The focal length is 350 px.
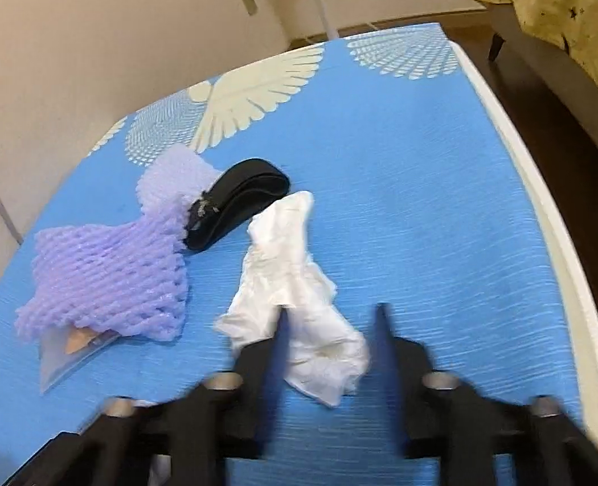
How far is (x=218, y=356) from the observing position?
149mm

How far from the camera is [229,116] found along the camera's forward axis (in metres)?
0.310

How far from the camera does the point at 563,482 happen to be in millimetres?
40

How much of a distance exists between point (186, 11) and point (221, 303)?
74.4 cm

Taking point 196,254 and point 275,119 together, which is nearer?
point 196,254

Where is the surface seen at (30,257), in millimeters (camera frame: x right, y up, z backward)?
(-277, -18, -281)

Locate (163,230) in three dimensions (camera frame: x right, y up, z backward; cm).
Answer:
(-7.6, 0.7, -18.6)

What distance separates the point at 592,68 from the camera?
0.318 metres

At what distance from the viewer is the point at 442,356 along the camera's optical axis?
0.367 feet

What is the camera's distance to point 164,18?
0.559m

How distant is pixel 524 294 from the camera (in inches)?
4.17

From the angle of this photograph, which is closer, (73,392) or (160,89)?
(73,392)

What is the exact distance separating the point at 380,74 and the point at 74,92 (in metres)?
0.407

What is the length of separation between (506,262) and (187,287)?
15.4 centimetres

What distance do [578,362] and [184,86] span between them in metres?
0.729

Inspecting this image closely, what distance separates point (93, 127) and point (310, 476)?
19.63 inches

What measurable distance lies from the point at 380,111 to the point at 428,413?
0.202 meters

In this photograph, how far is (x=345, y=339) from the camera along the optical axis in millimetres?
120

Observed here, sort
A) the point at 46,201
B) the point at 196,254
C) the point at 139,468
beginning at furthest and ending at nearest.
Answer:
the point at 46,201
the point at 196,254
the point at 139,468

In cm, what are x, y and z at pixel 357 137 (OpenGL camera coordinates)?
(3.7, 6.7, -21.4)

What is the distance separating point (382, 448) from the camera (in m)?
0.102

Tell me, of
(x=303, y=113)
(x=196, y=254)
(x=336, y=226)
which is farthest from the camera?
(x=303, y=113)

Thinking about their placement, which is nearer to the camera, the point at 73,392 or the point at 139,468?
the point at 139,468
